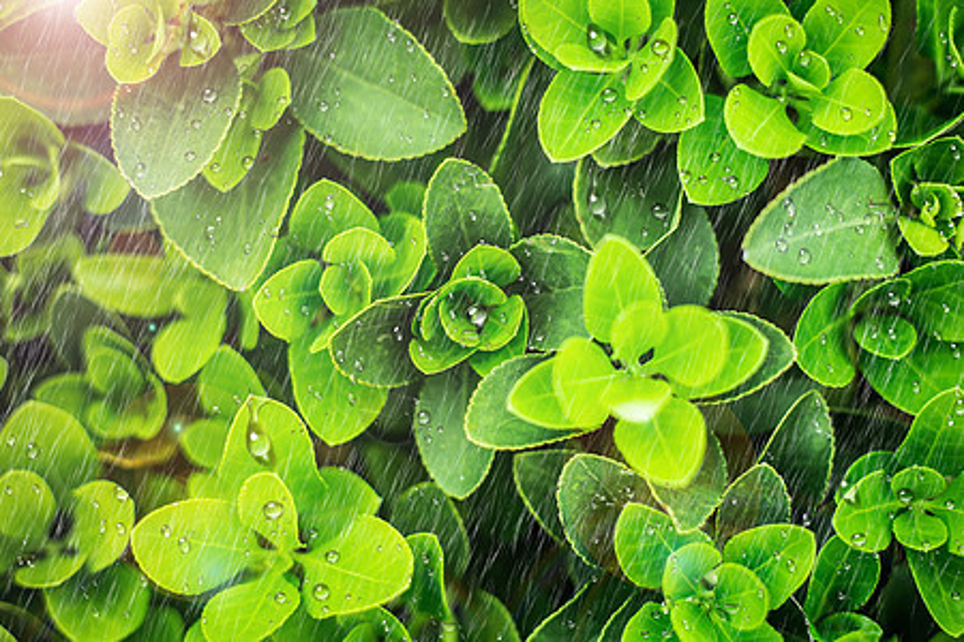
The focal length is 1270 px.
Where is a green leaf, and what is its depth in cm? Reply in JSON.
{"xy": [369, 78], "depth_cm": 21.4}
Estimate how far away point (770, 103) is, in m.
0.205
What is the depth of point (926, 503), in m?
0.215
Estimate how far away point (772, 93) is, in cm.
20.8
